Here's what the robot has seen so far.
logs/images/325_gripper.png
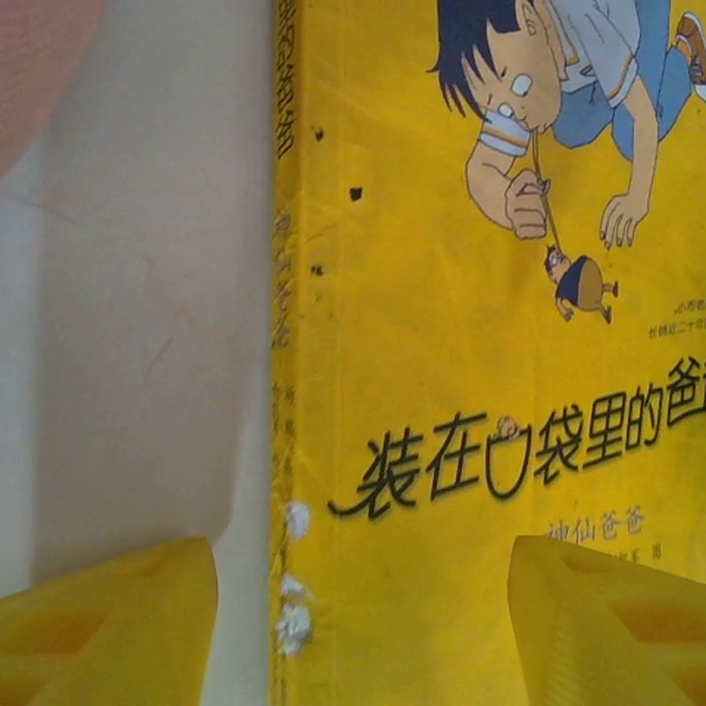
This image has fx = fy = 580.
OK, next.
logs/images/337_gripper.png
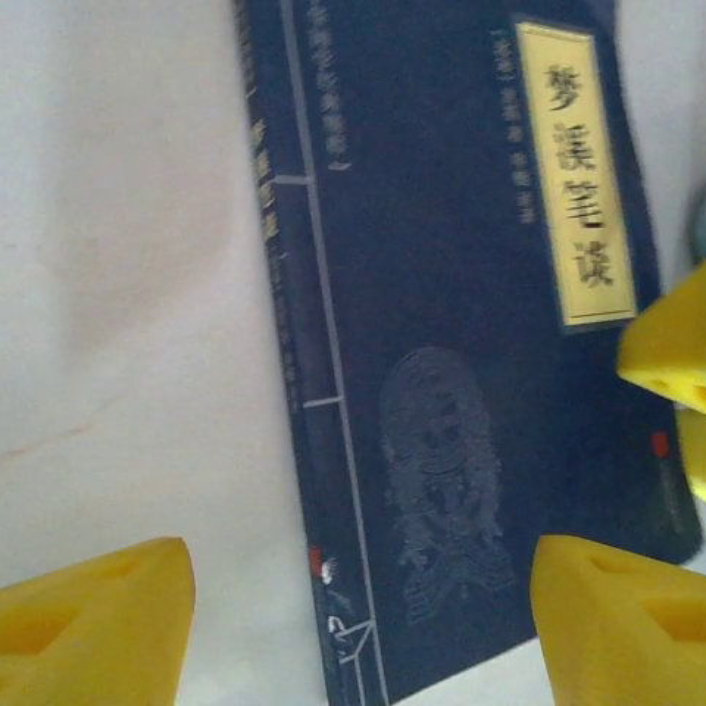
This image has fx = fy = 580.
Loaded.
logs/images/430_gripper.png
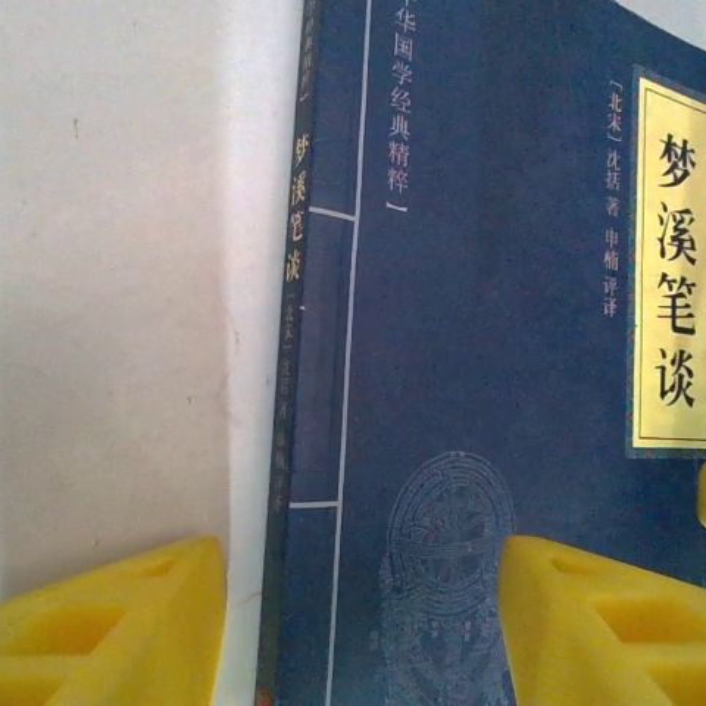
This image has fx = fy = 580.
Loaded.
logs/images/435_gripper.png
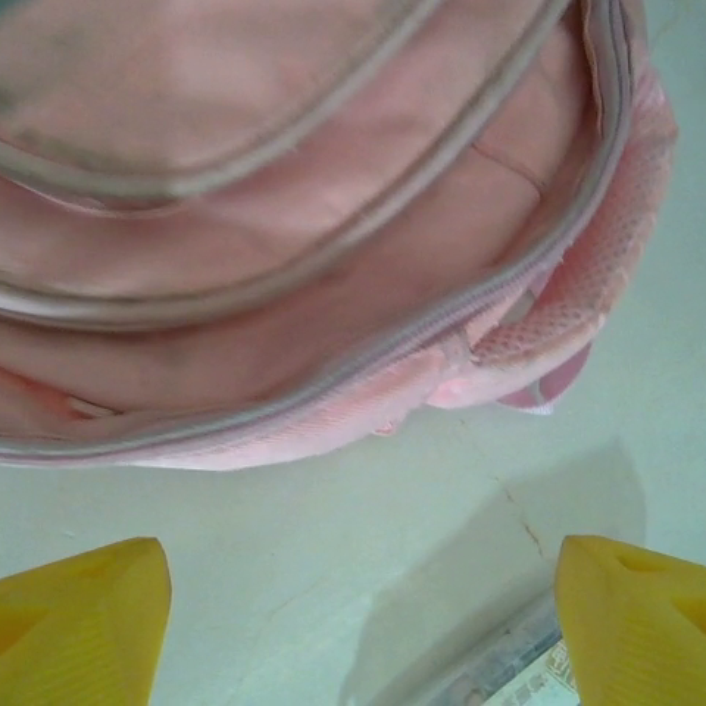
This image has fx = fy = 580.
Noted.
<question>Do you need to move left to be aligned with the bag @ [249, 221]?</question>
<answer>yes</answer>
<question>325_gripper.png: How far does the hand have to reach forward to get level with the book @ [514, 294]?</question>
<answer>That'd be 4.3 cm.</answer>
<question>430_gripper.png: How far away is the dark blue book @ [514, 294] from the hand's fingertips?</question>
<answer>My estimate: 6.1 cm.</answer>
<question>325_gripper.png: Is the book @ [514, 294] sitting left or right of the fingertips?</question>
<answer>Right.</answer>
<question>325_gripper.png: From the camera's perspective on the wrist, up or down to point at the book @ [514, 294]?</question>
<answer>Up, toward the book @ [514, 294].</answer>
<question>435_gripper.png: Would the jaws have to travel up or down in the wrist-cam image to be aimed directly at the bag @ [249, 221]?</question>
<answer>Up, toward the bag @ [249, 221].</answer>
